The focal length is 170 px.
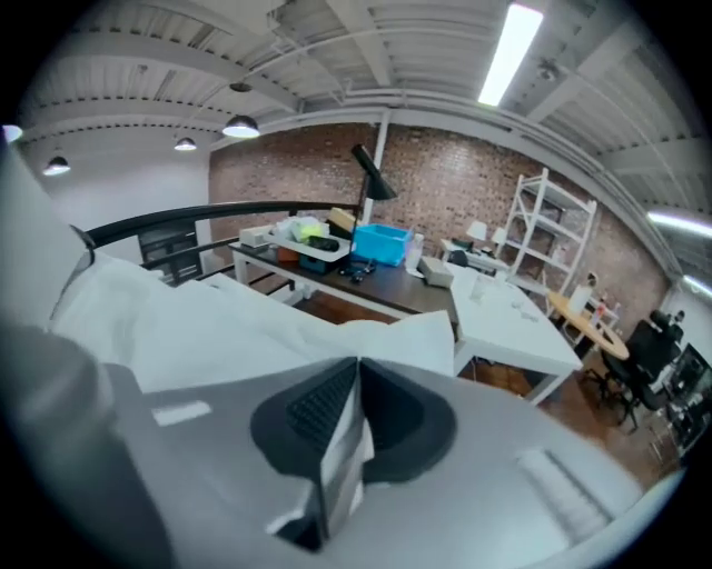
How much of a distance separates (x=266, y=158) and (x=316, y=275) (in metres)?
4.019

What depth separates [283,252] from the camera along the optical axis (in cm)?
72.0

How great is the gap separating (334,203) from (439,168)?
1642 mm

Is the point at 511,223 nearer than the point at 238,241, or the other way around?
the point at 238,241

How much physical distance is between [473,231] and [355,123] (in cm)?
251.9

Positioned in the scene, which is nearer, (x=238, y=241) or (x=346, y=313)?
(x=238, y=241)

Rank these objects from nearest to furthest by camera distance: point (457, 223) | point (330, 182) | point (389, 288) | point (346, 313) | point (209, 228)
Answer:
point (389, 288)
point (346, 313)
point (457, 223)
point (330, 182)
point (209, 228)

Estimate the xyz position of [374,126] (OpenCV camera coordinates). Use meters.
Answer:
(0.263, -2.418, 2.142)

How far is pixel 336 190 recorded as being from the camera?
2756 mm

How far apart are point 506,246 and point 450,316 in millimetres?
2492

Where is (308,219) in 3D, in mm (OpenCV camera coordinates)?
(-225, -262, 727)

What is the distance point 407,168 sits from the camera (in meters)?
2.224

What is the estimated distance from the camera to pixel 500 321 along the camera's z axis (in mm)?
524

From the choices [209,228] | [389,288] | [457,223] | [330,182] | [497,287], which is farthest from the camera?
[209,228]

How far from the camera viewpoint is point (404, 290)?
0.654 m

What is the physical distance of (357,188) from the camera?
102.82 inches

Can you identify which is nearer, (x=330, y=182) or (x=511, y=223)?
(x=511, y=223)

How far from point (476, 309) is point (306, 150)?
359.0 centimetres

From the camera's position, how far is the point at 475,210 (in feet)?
6.773

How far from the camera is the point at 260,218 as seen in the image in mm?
3602

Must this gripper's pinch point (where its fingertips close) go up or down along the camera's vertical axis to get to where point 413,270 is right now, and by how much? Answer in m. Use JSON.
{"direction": "up", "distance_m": 0.085}

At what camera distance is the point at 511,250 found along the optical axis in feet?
6.546

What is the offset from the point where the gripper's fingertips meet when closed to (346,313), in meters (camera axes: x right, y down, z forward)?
(-0.110, 0.332, 1.591)

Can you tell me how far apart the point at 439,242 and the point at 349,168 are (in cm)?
191.9

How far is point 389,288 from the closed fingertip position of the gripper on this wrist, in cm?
56.6

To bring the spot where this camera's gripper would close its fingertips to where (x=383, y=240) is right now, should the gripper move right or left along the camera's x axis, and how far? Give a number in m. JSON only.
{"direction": "right", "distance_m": 0.138}

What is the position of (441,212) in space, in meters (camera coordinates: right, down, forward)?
(1.243, -0.957, 2.268)
